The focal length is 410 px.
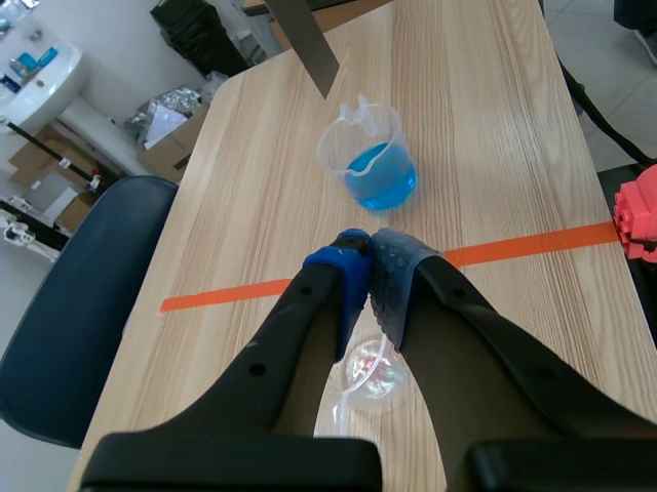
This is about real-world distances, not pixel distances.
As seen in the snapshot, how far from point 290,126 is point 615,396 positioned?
54.8 cm

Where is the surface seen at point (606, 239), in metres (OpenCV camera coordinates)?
(0.225, -0.012, 0.328)

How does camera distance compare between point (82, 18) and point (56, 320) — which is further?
point (82, 18)

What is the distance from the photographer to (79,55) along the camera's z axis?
1.887m

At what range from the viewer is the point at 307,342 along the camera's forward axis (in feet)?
0.254

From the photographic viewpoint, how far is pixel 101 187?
1.853 meters

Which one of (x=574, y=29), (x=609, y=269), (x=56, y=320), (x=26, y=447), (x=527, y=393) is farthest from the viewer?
(x=574, y=29)

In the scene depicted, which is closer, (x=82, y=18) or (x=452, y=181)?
(x=452, y=181)

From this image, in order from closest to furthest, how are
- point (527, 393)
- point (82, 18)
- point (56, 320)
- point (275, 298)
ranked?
point (527, 393)
point (275, 298)
point (56, 320)
point (82, 18)

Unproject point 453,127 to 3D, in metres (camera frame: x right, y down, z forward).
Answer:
(0.143, -0.149, 0.475)

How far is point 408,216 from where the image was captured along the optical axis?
0.440m

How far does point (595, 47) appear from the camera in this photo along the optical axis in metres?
1.350

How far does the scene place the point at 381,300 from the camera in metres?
0.121

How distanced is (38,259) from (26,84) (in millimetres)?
965

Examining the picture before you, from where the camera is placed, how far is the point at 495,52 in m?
0.508

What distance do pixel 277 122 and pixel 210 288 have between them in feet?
1.005

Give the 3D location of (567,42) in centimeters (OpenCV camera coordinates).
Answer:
(83.7, -75.3, 142.1)

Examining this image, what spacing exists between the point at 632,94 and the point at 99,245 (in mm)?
1464

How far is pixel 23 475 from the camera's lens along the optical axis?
4.157 feet

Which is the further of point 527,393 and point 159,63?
point 159,63

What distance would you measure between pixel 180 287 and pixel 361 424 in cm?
34.2

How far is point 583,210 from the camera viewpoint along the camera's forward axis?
35.0 cm

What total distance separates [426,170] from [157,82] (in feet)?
7.692
